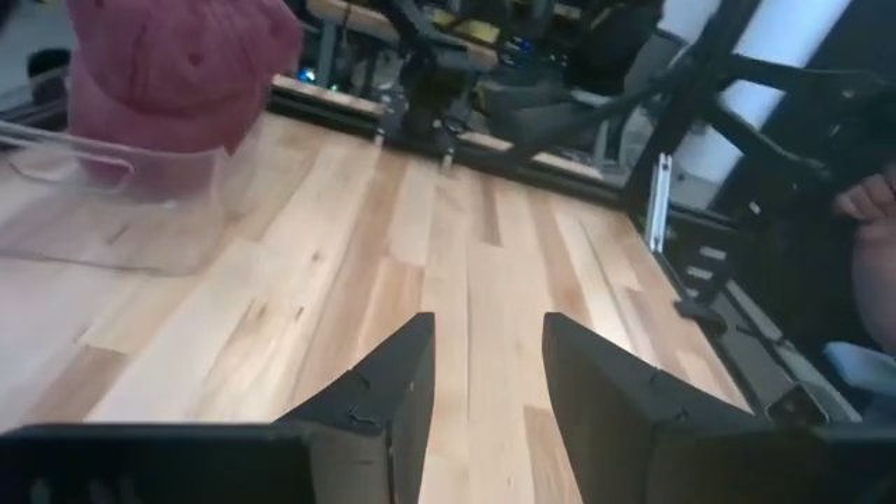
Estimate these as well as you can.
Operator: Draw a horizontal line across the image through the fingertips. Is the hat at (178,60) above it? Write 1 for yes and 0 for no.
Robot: 1
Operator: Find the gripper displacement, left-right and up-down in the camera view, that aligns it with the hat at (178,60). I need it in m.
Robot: 0.219 m to the left / 0.079 m up
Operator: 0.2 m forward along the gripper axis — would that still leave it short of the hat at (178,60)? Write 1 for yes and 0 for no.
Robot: 1
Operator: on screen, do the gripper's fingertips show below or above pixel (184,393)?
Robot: above
